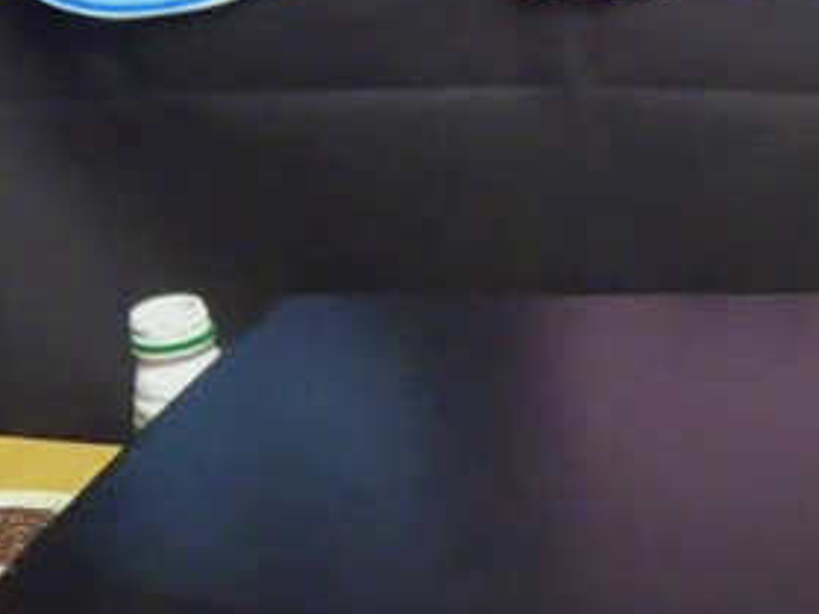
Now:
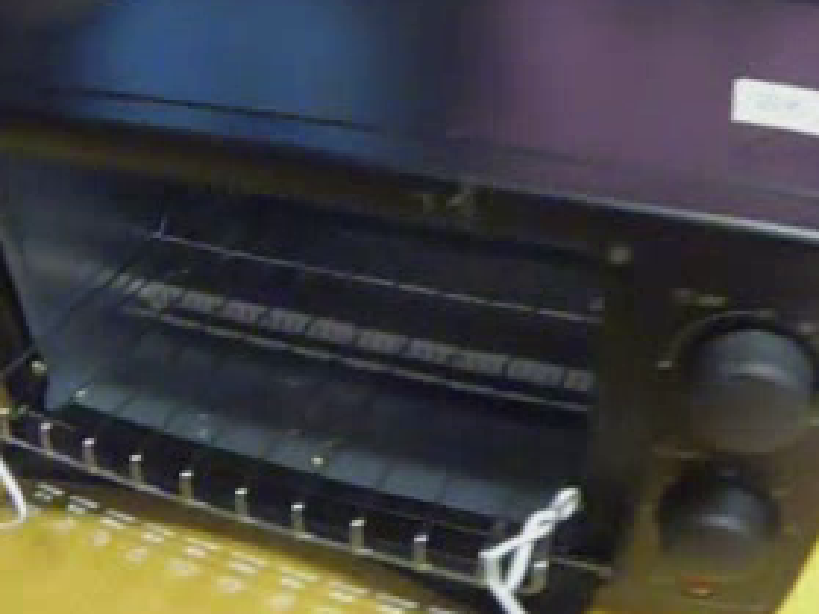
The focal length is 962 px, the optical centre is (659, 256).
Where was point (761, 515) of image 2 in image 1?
out of view
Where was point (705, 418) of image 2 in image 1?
out of view
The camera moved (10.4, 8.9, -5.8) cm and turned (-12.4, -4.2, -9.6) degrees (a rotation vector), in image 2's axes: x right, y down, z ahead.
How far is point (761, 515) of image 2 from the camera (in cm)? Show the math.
In image 1: out of view, so can't triangulate
Depth by eye ~ 28.2 cm
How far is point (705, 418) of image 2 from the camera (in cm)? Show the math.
In image 1: out of view, so can't triangulate
Depth by eye ~ 25.7 cm
